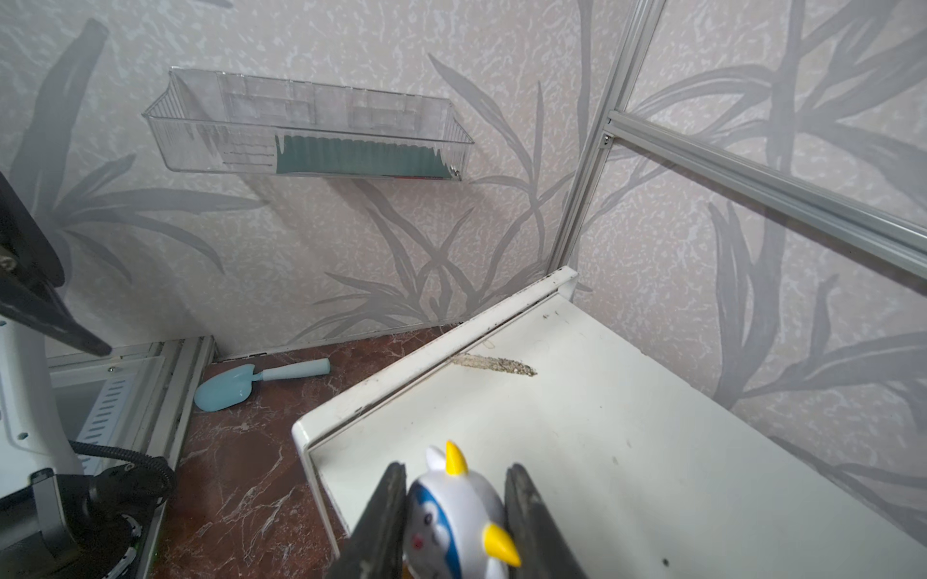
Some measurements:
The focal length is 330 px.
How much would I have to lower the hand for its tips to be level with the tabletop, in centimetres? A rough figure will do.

5

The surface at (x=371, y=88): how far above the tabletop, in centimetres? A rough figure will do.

6

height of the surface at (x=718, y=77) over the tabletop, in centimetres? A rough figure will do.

13

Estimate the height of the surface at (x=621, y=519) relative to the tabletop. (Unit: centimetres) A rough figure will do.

0

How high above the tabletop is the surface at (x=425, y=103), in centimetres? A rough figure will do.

5

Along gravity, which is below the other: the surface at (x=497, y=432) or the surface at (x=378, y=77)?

surface at (x=497, y=432)

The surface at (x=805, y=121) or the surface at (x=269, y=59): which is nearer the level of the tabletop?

surface at (x=269, y=59)

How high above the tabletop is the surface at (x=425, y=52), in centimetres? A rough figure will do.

10

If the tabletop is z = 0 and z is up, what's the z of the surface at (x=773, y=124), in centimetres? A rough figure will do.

9

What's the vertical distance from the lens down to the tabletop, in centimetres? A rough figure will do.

15

